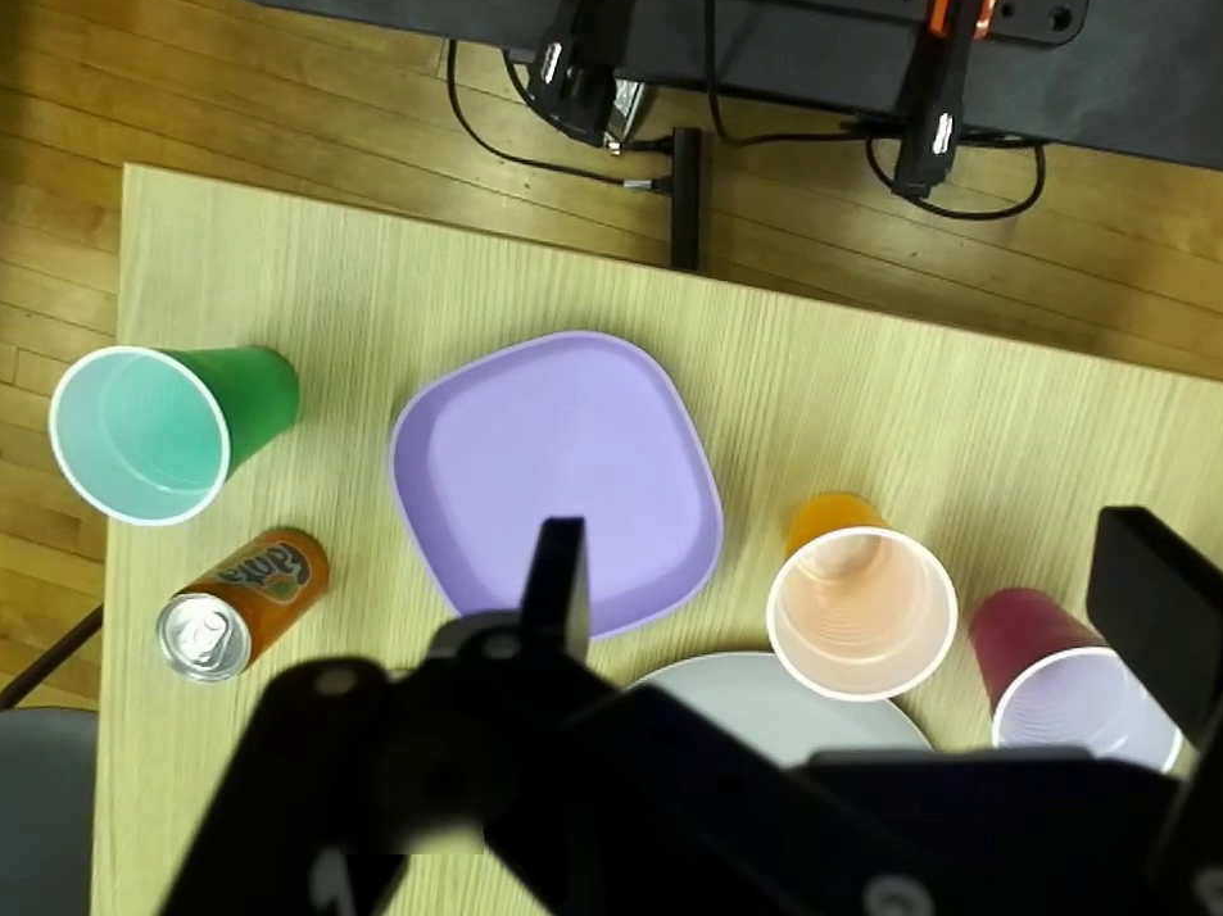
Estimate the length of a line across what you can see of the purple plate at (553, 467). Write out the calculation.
Real size ≈ 19.0 cm
Edge pixels: (494, 351), (621, 632)
Size in the image = sqrt((621 - 494)^2 + (632 - 351)^2) = 308 px
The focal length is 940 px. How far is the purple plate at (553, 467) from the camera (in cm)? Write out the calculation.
Distance from the camera = focal length * real size / size in the image = 940 * 19.0 / 308 = 58.0 cm
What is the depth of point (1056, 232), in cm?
122.3
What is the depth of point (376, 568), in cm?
60.9
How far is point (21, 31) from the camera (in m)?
1.239
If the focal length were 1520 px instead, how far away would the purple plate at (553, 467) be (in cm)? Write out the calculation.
Distance from the camera = focal length * real size / size in the image = 1520 * 19.0 / 308 = 93.8 cm
